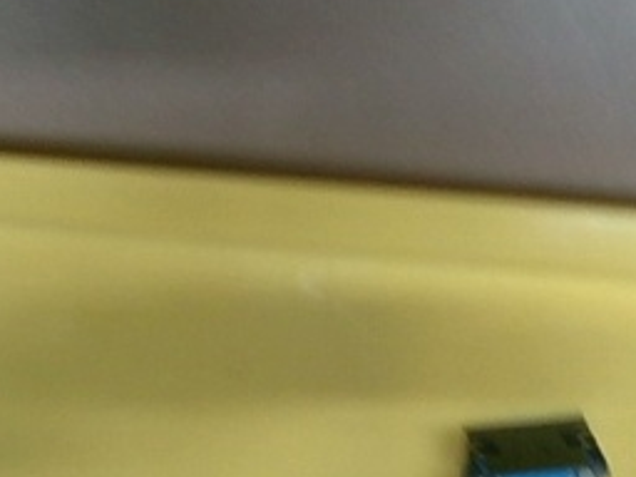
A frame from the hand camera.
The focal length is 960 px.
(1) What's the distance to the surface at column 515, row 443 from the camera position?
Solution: Around 0.245 m.
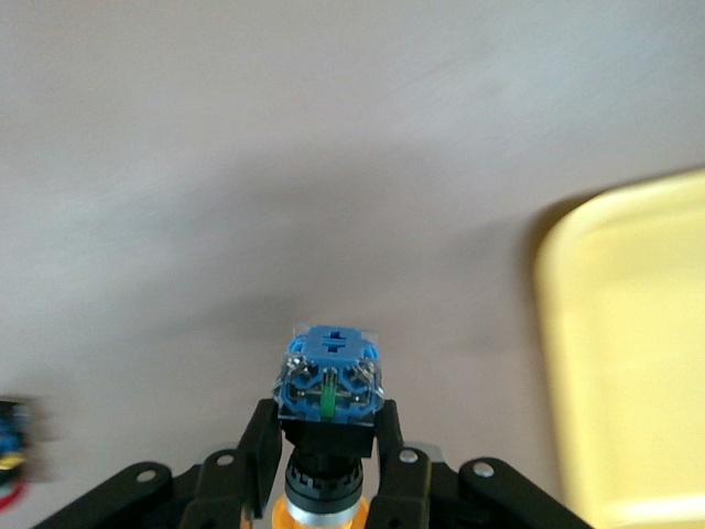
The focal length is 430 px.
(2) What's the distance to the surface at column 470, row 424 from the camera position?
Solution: Around 0.289 m.
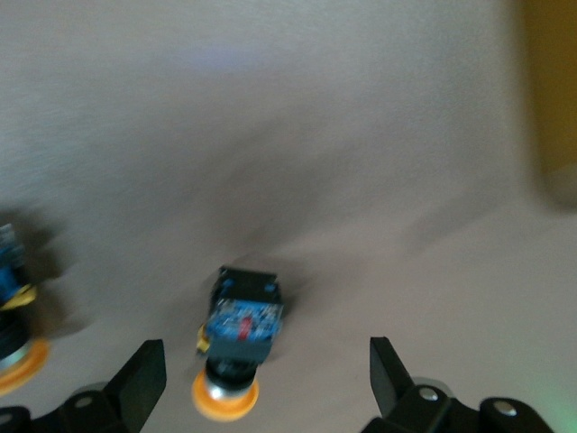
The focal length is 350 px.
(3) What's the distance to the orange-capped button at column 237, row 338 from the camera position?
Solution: Around 0.179 m.
